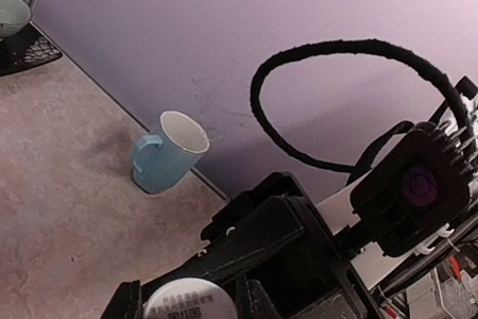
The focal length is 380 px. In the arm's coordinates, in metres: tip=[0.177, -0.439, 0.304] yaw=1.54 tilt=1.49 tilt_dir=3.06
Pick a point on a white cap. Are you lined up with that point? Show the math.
White cap: pixel (188, 315)
Where the gripper would land if lowered straight down: (188, 296)
Error right in the picture ≈ -0.004 m
Error up in the picture ≈ -0.009 m
Picture right, in the arm's axes = (cos(yaw), sin(yaw)) = (cos(1.54), sin(1.54)) = (0.031, 1.000)
Picture up, in the arm's axes = (-sin(yaw), cos(yaw)) = (-1.000, 0.031)
Move = error right * picture right + error up * picture up = -0.004 * (0.031, 1.000) + (-0.009) * (-1.000, 0.031) = (0.009, -0.004) m
Target = tip + move = (0.177, -0.439) + (0.009, -0.004) = (0.186, -0.443) m
Distance to move = sqrt(0.009^2 + (-0.004)^2) = 0.010 m
Lined up (within 0.02 m)? 0.010 < 0.02, so yes
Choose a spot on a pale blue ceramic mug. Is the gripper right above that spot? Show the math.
Pale blue ceramic mug: pixel (167, 152)
Where the gripper would land if lowered straight down: (188, 296)
Error right in the picture ≈ 0.097 m (measured in the arm's xy plane; from this camera angle, the point appears left of the landing spot)
Error up in the picture ≈ 0.346 m
Picture right, in the arm's axes = (cos(yaw), sin(yaw)) = (cos(1.54), sin(1.54)) = (0.031, 1.000)
Picture up, in the arm's axes = (-sin(yaw), cos(yaw)) = (-1.000, 0.031)
Move = error right * picture right + error up * picture up = 0.097 * (0.031, 1.000) + 0.346 * (-1.000, 0.031) = (-0.343, 0.108) m
Target = tip + move = (0.177, -0.439) + (-0.343, 0.108) = (-0.166, -0.331) m
Distance to move = sqrt((-0.343)^2 + 0.108^2) = 0.360 m
Lined up (within 0.02 m)? 0.360 >= 0.02, so no
